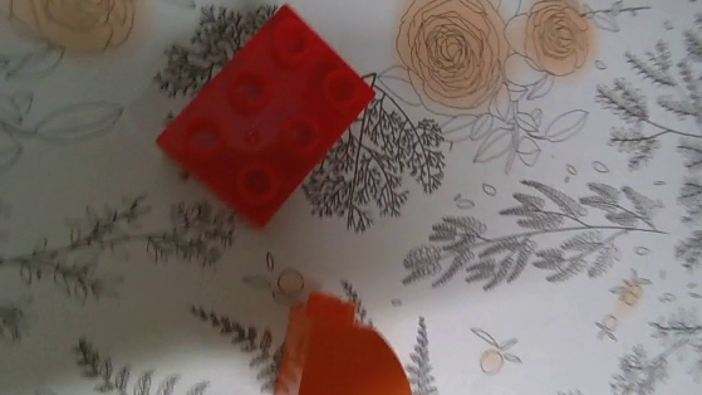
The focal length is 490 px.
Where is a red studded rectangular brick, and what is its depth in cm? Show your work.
Position in the image: (268, 116)
Endpoints: (207, 186), (328, 46)
Size in the image = √((328 − 207)² + (186 − 46)²) = 185 px
Physical size ≈ 4.7 cm
Distance from the camera = focal length × physical size / size in the image = 490 × 4.7 / 185 = 12.4 cm
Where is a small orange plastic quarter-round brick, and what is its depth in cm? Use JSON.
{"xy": [348, 381], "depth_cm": 11.7}
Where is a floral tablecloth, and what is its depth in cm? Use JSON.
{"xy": [631, 211], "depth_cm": 18.4}
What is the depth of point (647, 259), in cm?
18.8
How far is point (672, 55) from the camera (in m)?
0.189
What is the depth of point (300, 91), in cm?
12.3
